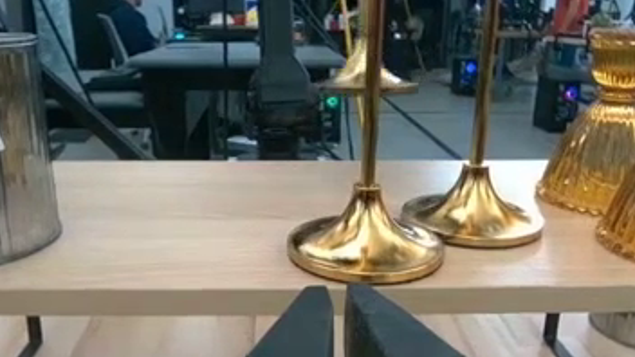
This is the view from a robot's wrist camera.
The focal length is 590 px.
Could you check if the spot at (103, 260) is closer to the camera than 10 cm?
No.

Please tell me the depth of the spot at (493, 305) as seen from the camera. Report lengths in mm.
Approximately 229 mm.

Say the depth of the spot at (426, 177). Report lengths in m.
Approximately 0.368 m.

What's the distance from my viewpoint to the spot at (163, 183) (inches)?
Around 13.8 in.

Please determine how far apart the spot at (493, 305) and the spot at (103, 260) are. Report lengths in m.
That's roughly 0.160 m.

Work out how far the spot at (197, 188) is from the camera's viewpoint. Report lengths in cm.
Somewhere near 34.1 cm.

